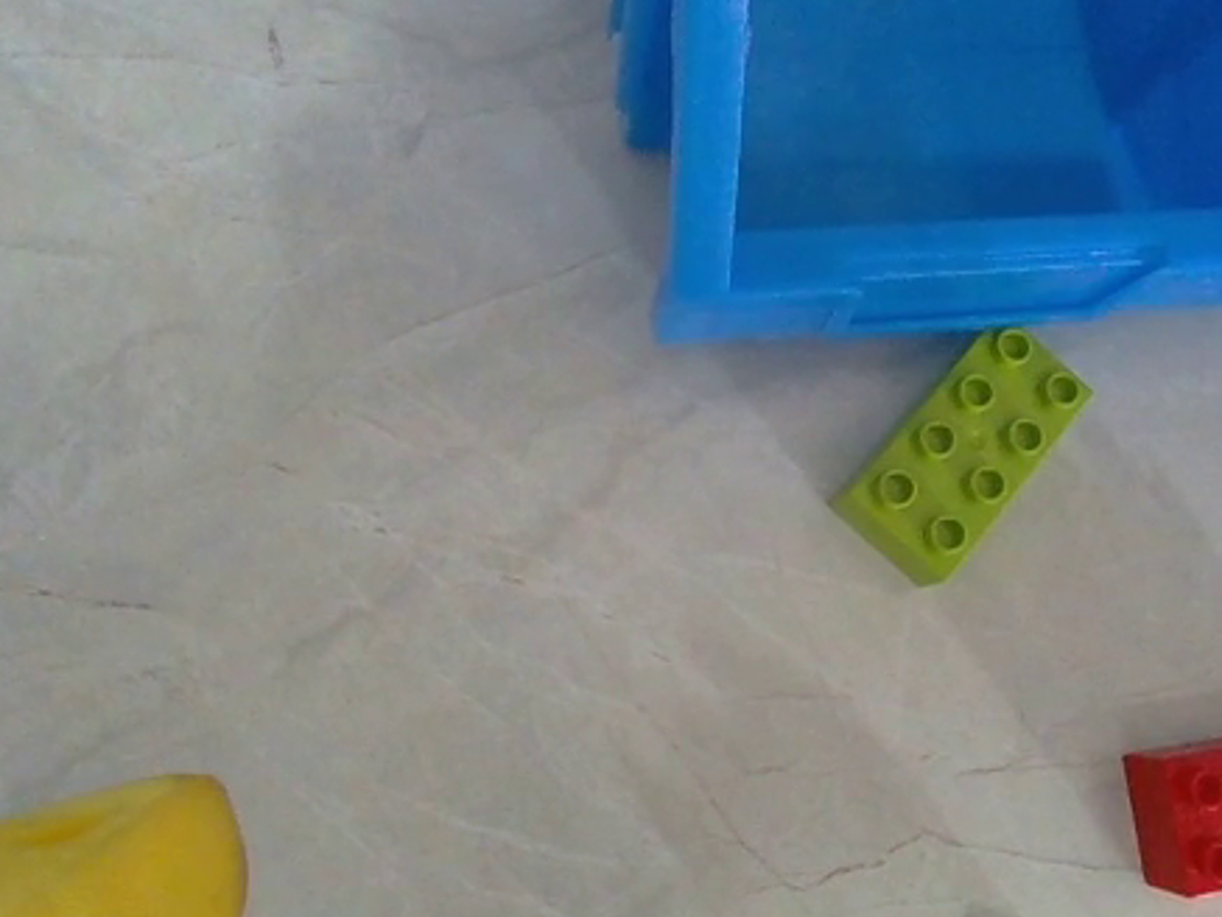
**Would swinging the camera left bring the lime green lego near (924, 501) closer to the middle of the image?**
no

**If the photo were a map with north at the top, would the lime green lego near (924, 501) be south of the red lego near (1215, 806)?**
no

**Scanning the image left to right, which of the lime green lego near (924, 501) or the red lego near (1215, 806) would the arm reach last?**
the red lego

